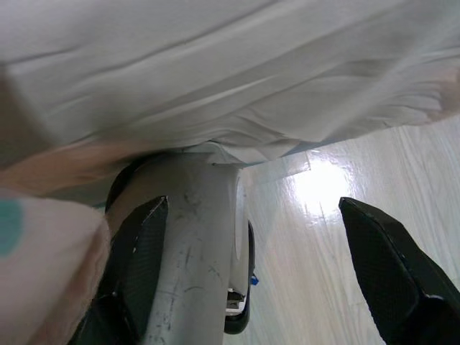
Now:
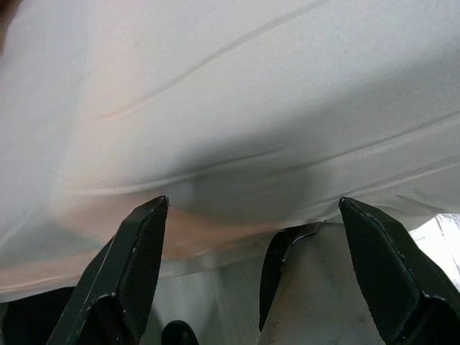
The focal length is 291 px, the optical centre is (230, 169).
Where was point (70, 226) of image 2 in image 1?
out of view
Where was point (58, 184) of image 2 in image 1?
out of view
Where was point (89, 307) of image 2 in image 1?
on the gripper
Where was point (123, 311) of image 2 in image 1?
on the gripper
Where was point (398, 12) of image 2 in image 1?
out of view
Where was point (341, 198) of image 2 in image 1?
on the gripper
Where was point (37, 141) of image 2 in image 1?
out of view
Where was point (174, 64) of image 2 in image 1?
out of view
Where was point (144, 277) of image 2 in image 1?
on the gripper
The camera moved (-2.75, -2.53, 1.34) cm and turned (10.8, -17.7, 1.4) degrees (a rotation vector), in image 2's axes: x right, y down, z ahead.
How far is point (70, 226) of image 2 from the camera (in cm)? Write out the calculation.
In image 1: out of view, so can't triangulate
Depth by eye ~ 13.6 cm
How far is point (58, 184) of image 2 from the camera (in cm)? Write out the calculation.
In image 1: out of view, so can't triangulate
Depth by eye ~ 12.2 cm
